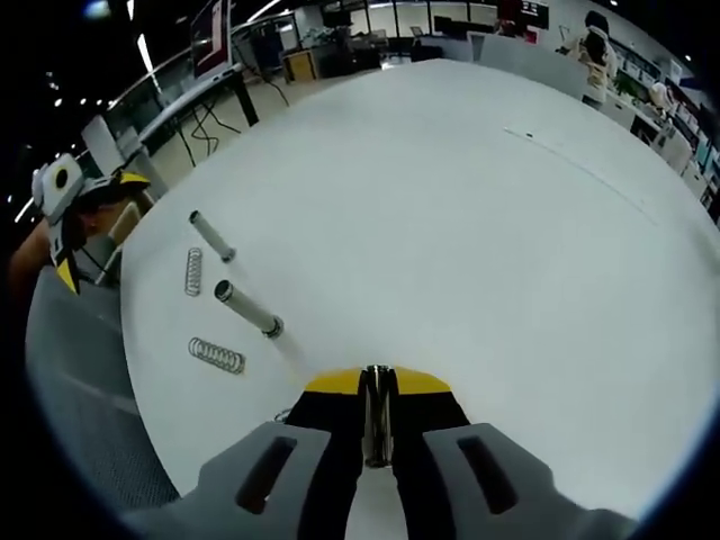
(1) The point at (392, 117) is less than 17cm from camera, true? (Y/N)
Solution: N
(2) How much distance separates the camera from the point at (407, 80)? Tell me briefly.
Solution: Roughly 45.5cm.
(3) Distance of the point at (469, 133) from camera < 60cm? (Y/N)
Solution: Y
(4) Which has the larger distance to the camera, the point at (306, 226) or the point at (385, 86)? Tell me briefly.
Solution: the point at (385, 86)
